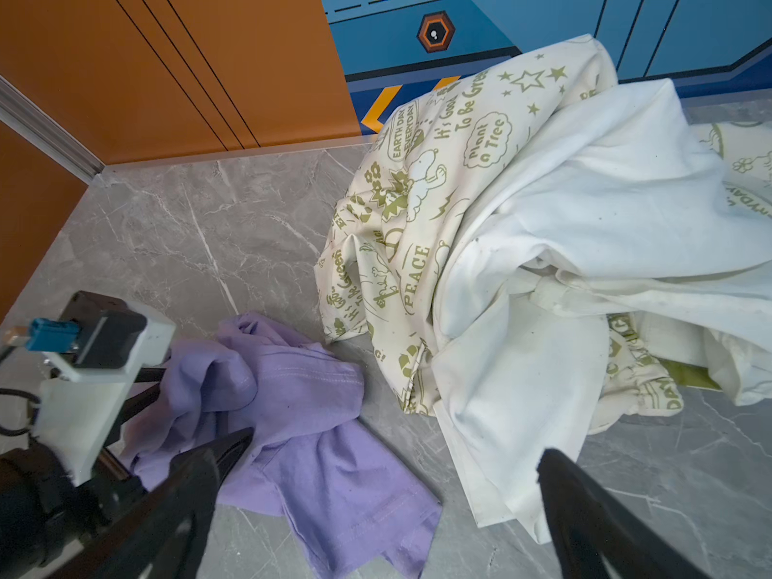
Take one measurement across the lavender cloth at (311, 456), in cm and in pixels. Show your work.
Real size: about 25.4 cm
Edge pixels: (163, 379), (437, 522)
Size in the image = sqrt((437 - 163)^2 + (522 - 379)^2) = 309 px
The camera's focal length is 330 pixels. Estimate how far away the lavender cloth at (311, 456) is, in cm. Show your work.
Distance from the camera = focal length * real size / size in the image = 330 * 25.4 / 309 = 27.1 cm
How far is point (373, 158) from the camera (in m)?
0.350
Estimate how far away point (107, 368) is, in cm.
18.7
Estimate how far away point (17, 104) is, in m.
0.584
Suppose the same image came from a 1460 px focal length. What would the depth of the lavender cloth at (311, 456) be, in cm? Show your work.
Distance from the camera = focal length * real size / size in the image = 1460 * 25.4 / 309 = 120.0 cm
